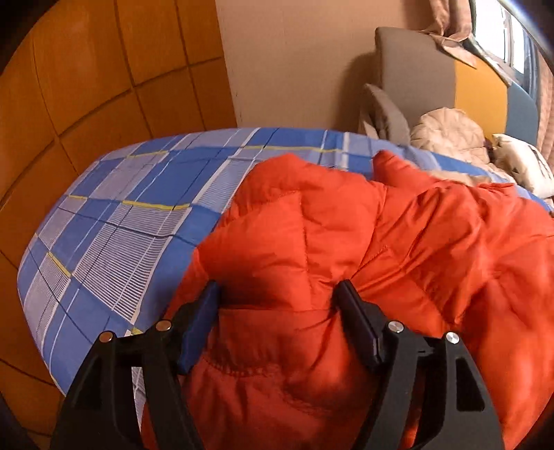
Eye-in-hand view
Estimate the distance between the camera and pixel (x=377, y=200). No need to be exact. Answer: 143 mm.
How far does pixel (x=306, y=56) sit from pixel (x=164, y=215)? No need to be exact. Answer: 1250 mm.
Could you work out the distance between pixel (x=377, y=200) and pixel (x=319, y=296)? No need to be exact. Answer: 85 mm.
